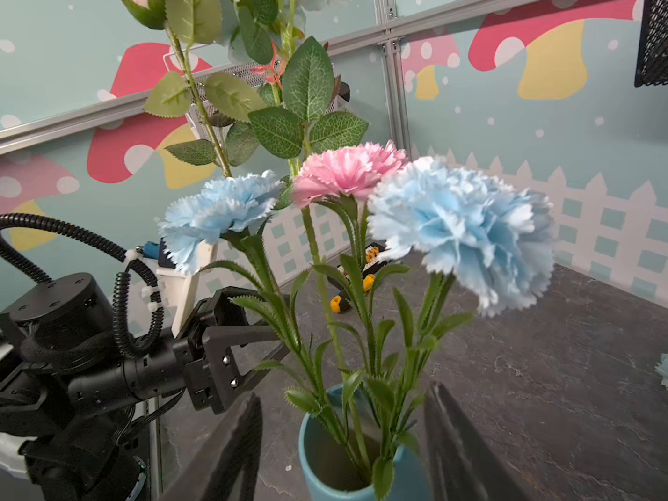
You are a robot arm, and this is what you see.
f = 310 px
The stem at (177,46) right of the gripper?
=> no
I'm teleoperating. How do I nudge the gripper in its own frame to get to the pink carnation at (345,170) in cm?
=> 0.3 to the right, 4.2 up, 10.3 forward
in the cam frame, jaws up or down toward the stem at (177,46)
=> up
